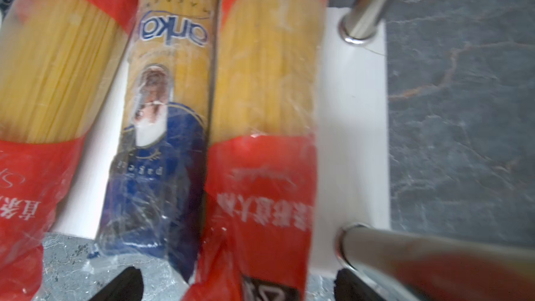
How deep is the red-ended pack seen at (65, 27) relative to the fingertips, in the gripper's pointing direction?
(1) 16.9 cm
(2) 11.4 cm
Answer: (2) 11.4 cm
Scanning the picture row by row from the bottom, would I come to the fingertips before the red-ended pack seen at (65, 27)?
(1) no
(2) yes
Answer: (2) yes
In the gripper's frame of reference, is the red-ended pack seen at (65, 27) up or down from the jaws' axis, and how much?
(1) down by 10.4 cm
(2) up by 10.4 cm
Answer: (2) up by 10.4 cm
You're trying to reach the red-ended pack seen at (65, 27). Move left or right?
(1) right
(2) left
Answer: (2) left
